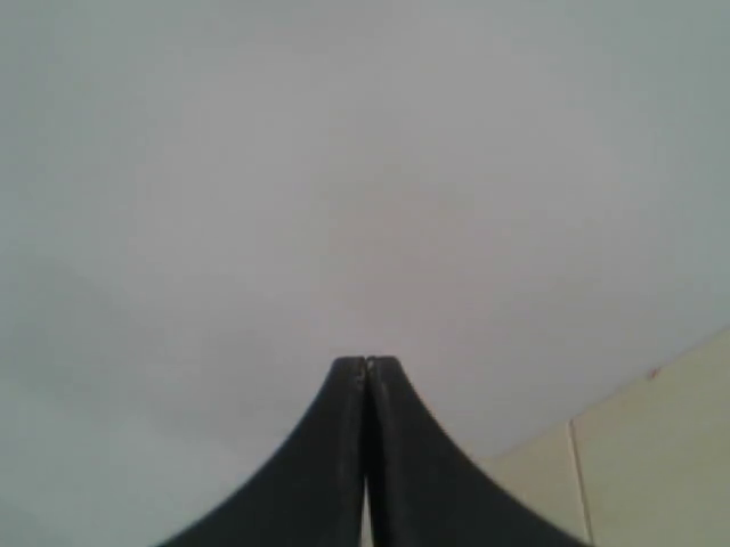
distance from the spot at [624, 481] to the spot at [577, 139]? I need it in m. About 0.359 m
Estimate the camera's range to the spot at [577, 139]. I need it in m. About 0.469 m
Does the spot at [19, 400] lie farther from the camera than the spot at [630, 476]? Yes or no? Yes
